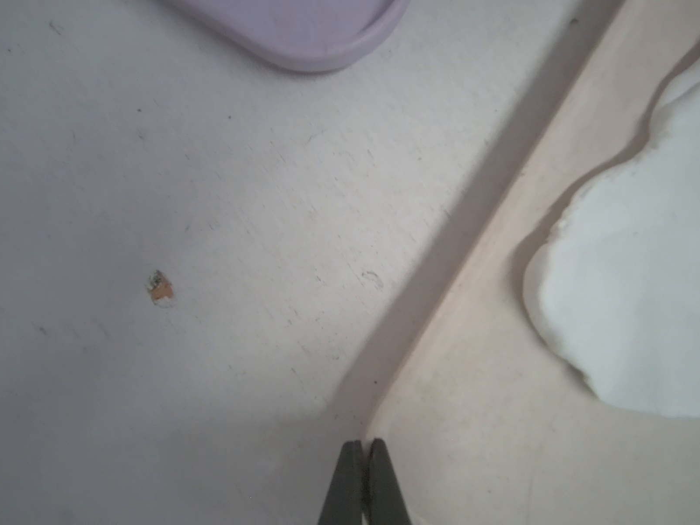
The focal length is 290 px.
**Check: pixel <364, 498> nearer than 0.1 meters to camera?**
yes

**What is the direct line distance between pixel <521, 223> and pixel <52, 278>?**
0.162 meters

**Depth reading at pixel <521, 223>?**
0.102 meters

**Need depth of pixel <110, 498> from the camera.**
0.096 meters

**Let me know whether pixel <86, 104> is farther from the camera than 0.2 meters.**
no

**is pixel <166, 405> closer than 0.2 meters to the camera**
yes

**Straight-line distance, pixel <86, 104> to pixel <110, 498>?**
0.129 meters

